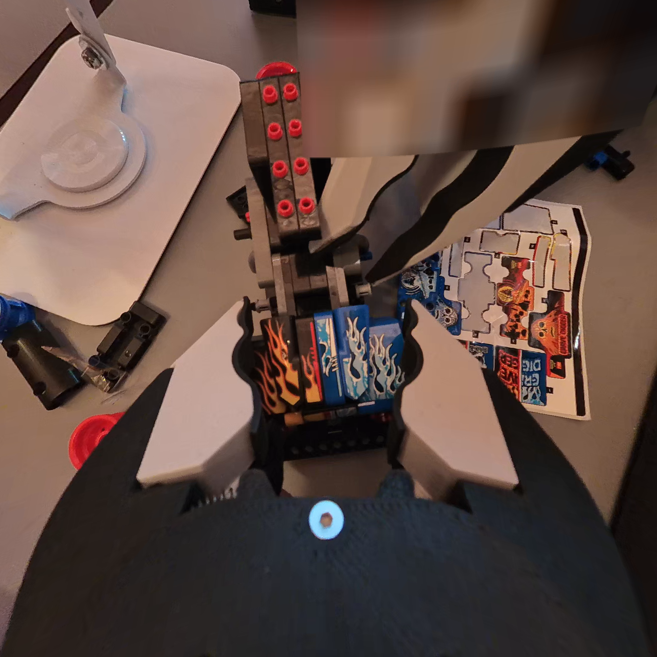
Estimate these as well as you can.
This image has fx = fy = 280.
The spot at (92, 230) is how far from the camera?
19.6 cm
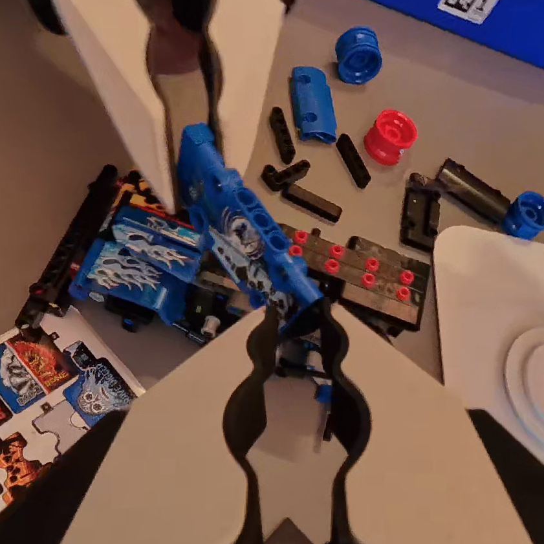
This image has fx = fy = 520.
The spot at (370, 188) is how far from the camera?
36.4 cm
